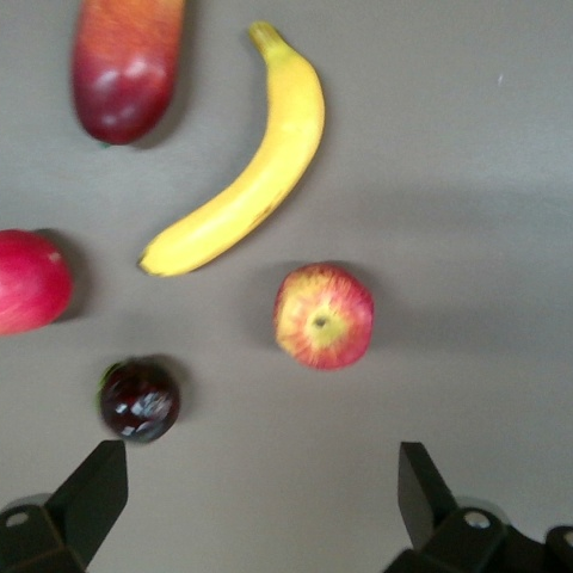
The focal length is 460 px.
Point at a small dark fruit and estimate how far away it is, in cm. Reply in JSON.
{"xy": [141, 400], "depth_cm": 32.6}
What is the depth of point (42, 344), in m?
0.371
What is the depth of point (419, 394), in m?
0.370
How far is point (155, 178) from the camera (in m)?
0.341
